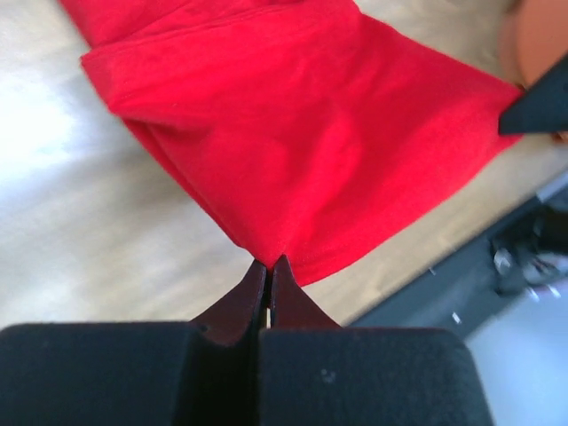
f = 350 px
Which is nearer to the camera, would you say: point 49,67 or point 122,295? Reply in plain English.
Answer: Point 49,67 is nearer the lens.
what is distance of point 157,185 to the camera
Reply in plain English.
Answer: It's 0.247 meters away.
Is point 306,310 or is point 2,280 the farther one from the camera? Reply in plain English.
Answer: Point 2,280, it's more distant.
Order point 202,232 and point 173,79 by distance to the camera: which is closest? Reply in plain English.
Answer: Closer: point 173,79
Could you work out the distance between point 157,185 and point 2,280? Reply in plain English.
Answer: I'd say 0.112 meters.
